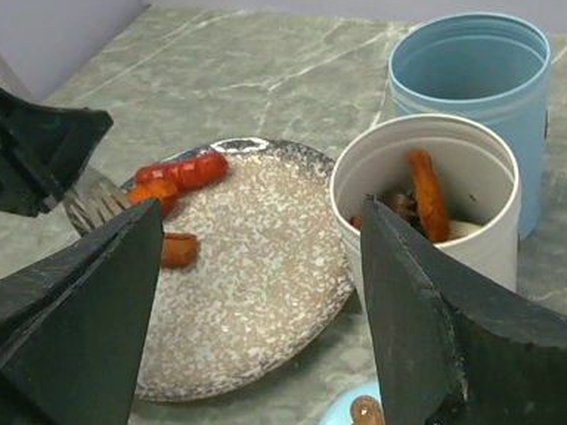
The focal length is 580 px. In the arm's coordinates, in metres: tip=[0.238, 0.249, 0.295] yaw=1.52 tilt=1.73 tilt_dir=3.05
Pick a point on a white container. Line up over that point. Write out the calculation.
White container: at (476, 164)
Spot straight below the gripper: below the image
Gap right in the image ≈ 0.088 m
Gap up in the image ≈ 0.169 m
Image right, in the arm's axes = (cos(yaw), sin(yaw)) = (cos(1.52), sin(1.52)) = (0.051, 0.999)
Image up, in the arm's axes = (-sin(yaw), cos(yaw)) = (-0.999, 0.051)
Move = gap right × image right + gap up × image up = 0.088 × (0.051, 0.999) + 0.169 × (-0.999, 0.051) = (-0.164, 0.097) m
New position = tip + move = (0.238, 0.249) + (-0.164, 0.097) = (0.074, 0.346) m
Length of the move = √((-0.164)² + 0.097²) = 0.191 m
Already lined up (within 0.02 m)? 0.191 ≥ 0.02, so no
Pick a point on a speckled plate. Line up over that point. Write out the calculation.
Speckled plate: at (265, 285)
Spot straight below the gripper: below the image
Gap right in the image ≈ -0.083 m
Gap up in the image ≈ 0.181 m
Image right, in the arm's axes = (cos(yaw), sin(yaw)) = (cos(1.52), sin(1.52)) = (0.051, 0.999)
Image up, in the arm's axes = (-sin(yaw), cos(yaw)) = (-0.999, 0.051)
Move = gap right × image right + gap up × image up = -0.083 × (0.051, 0.999) + 0.181 × (-0.999, 0.051) = (-0.185, -0.074) m
New position = tip + move = (0.238, 0.249) + (-0.185, -0.074) = (0.053, 0.175) m
Length of the move = √((-0.185)² + (-0.074)²) = 0.199 m
Already lined up (within 0.02 m)? 0.199 ≥ 0.02, so no
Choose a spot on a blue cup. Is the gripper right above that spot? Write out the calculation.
Blue cup: at (471, 65)
Spot straight below the gripper: below the image
Gap right in the image ≈ 0.112 m
Gap up in the image ≈ 0.284 m
Image right, in the arm's axes = (cos(yaw), sin(yaw)) = (cos(1.52), sin(1.52)) = (0.051, 0.999)
Image up, in the arm's axes = (-sin(yaw), cos(yaw)) = (-0.999, 0.051)
Move = gap right × image right + gap up × image up = 0.112 × (0.051, 0.999) + 0.284 × (-0.999, 0.051) = (-0.278, 0.126) m
New position = tip + move = (0.238, 0.249) + (-0.278, 0.126) = (-0.040, 0.375) m
Length of the move = √((-0.278)² + 0.126²) = 0.305 m
Lined up (within 0.02 m)? 0.305 ≥ 0.02, so no
